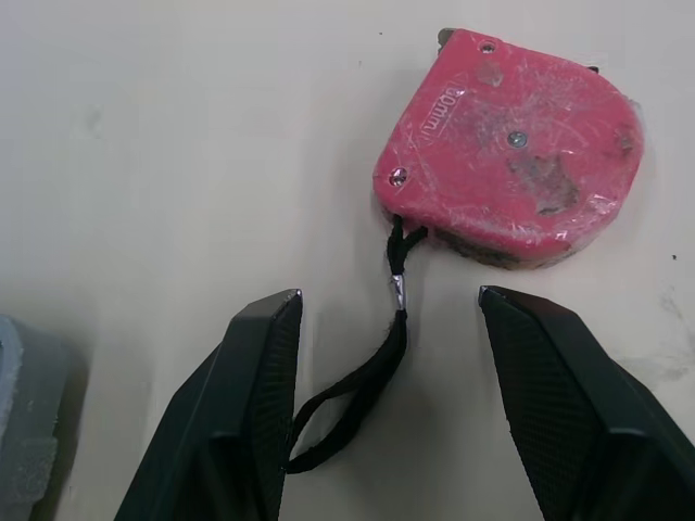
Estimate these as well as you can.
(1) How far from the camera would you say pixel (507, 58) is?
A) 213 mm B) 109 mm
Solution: B
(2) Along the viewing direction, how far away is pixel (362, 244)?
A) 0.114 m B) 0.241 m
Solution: A
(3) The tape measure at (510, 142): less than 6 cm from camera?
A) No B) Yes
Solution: A
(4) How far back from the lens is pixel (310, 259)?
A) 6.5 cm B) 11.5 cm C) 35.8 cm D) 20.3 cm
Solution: B
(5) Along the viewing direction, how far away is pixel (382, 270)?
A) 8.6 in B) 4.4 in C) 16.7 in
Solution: B
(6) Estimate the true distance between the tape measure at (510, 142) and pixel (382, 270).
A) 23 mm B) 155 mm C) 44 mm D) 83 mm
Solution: C
